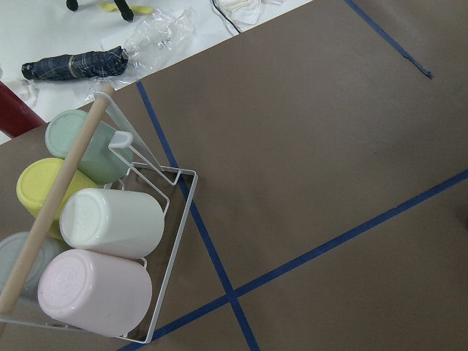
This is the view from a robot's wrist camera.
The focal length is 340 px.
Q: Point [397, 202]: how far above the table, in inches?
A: Approximately 0.0 inches
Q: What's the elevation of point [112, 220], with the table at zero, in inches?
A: Approximately 6.1 inches
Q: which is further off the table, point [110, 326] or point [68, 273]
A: Point [68, 273]
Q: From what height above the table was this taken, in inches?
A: Approximately 17.0 inches
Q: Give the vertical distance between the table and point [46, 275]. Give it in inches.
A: Approximately 6.3 inches
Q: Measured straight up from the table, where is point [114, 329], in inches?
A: Approximately 4.3 inches
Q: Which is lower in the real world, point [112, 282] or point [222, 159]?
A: Point [222, 159]
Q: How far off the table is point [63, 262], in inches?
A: Approximately 6.4 inches
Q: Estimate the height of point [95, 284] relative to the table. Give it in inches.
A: Approximately 6.2 inches
